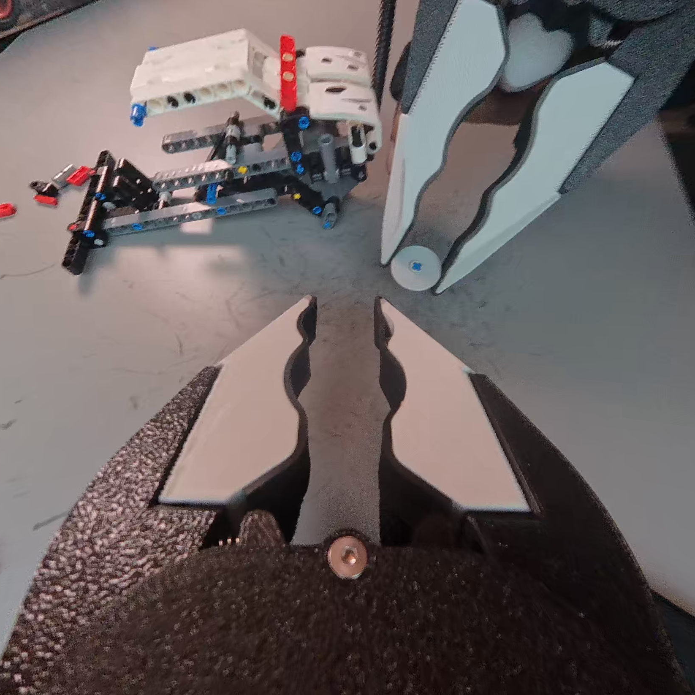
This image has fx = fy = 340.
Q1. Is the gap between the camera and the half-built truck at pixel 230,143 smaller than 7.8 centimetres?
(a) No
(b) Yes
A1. a

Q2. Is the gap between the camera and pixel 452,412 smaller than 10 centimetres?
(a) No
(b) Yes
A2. b

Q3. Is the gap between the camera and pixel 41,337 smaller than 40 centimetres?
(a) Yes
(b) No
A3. a

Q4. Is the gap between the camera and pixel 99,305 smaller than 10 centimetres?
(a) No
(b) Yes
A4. a

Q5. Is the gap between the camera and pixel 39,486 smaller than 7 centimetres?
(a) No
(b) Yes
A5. a

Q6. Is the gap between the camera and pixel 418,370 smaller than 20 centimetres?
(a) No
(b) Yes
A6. b

